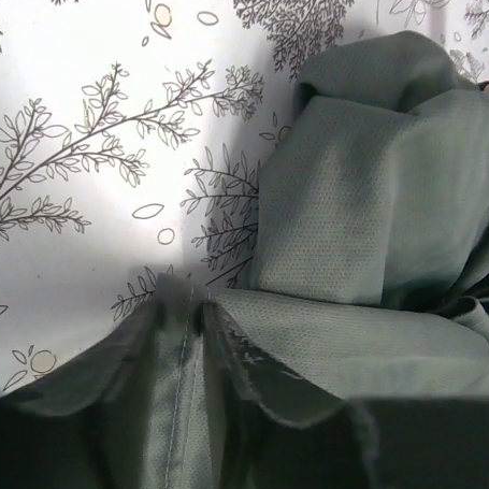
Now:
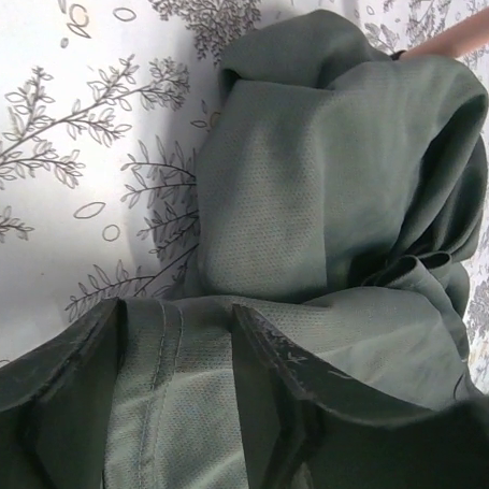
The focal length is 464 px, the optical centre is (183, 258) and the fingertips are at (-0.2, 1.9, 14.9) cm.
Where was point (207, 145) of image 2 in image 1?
[274, 159]
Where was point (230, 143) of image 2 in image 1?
[299, 159]
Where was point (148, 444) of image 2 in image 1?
[177, 448]
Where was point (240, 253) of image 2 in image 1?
[295, 273]
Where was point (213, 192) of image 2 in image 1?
[275, 208]
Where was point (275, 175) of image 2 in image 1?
[343, 198]
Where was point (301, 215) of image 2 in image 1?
[364, 242]
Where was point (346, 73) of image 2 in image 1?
[432, 99]
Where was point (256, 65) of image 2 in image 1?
[336, 81]
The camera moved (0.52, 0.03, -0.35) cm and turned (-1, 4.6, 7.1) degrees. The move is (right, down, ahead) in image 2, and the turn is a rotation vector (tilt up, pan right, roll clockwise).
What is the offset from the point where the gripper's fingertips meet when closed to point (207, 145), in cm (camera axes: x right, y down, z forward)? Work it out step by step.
Same point in image 1: (274, 159)
Lens distortion: small
Without the rotation = (274, 159) rotated by (1, -4.6, -7.1) degrees = (223, 144)
Disparity in x = 223 - 207 = 16 px
Pixels from centre = 223 - 183 = 40 px
Depth = (focal length * move right - pixels from centre * move ahead) / disparity = (464 * 0.52 - 40 * (-0.35)) / 16 = (241.28 - (-14)) / 16 = 255.28 / 16 = 16.0 cm
Right of the camera = (x - centre x) * depth / focal length = (207 - 183) * 16.0 / 464 = 0.8 cm
Down from the camera = (y - centre y) * depth / focal length = (145 - 258) * 16.0 / 464 = -3.9 cm
From the fingertips = (right, down, depth) - fingertips = (0.8, -3.9, 16.0) - (-0.2, 1.9, 14.9) = (1.0, -5.8, 1.1) cm
Between the fingers? no
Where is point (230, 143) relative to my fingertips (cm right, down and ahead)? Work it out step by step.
Same point in image 1: (299, 159)
Lens distortion: small
Without the rotation = (299, 159) rotated by (1, -4.6, -7.1) degrees = (247, 141)
Disparity in x = 247 - 230 = 17 px
Pixels from centre = 247 - 183 = 64 px
Depth = (focal length * move right - pixels from centre * move ahead) / disparity = (464 * 0.52 - 64 * (-0.35)) / 17 = (241.28 - (-22.4)) / 17 = 263.68 / 17 = 15.5 cm
Right of the camera = (x - centre x) * depth / focal length = (230 - 183) * 15.5 / 464 = 1.6 cm
Down from the camera = (y - centre y) * depth / focal length = (143 - 258) * 15.5 / 464 = -3.8 cm
From the fingertips = (right, down, depth) - fingertips = (1.6, -3.8, 15.5) - (-0.2, 1.9, 14.9) = (1.8, -5.7, 0.6) cm
Between the fingers? no
